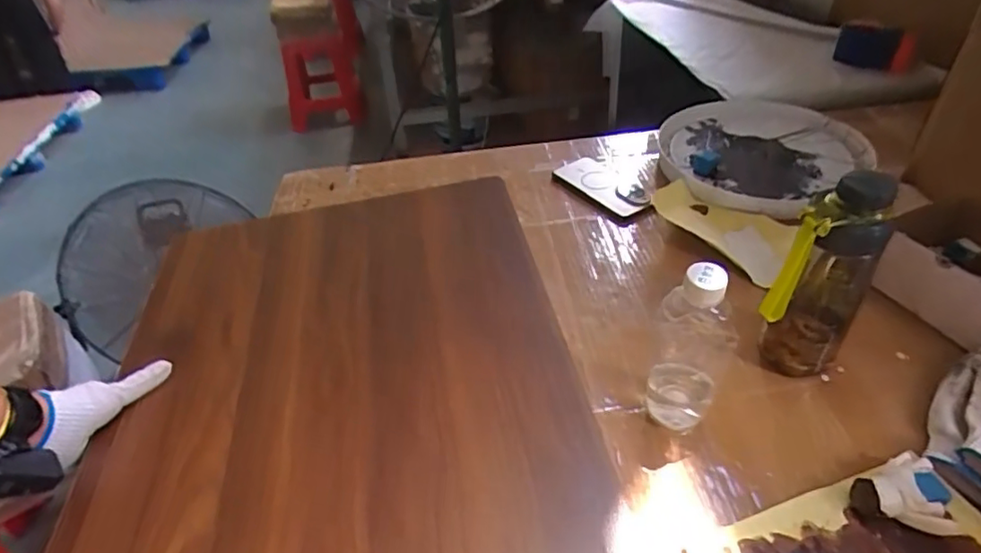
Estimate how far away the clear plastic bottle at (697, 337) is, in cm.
52.7
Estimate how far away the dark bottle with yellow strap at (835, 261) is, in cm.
54.9
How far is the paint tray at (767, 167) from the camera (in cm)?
90.6
